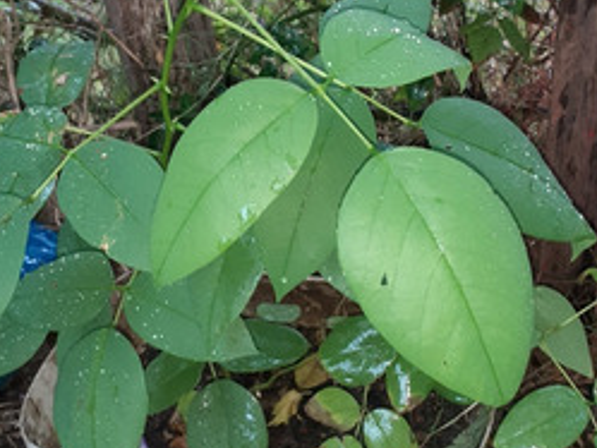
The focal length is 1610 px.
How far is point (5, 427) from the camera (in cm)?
165.2
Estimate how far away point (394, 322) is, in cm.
86.3
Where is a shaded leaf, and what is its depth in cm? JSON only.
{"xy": [99, 410], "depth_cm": 110.6}
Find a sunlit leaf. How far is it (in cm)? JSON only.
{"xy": [439, 271], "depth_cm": 85.9}
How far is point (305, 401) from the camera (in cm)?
142.8
